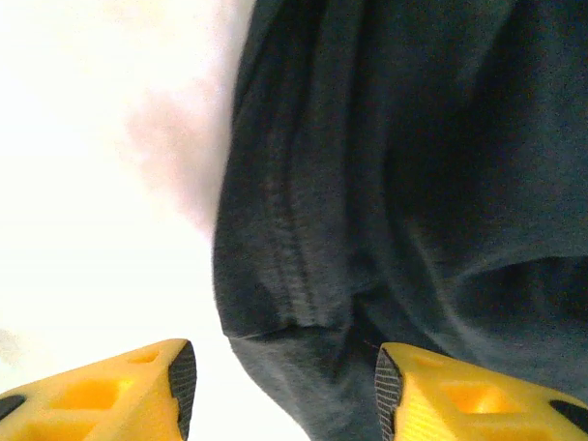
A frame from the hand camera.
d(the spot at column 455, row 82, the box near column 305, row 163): Not in frame.
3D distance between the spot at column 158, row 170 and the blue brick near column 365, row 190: Not in frame.
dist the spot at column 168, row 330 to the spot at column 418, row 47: 5.1 inches.
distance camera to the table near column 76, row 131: 4.3 inches.
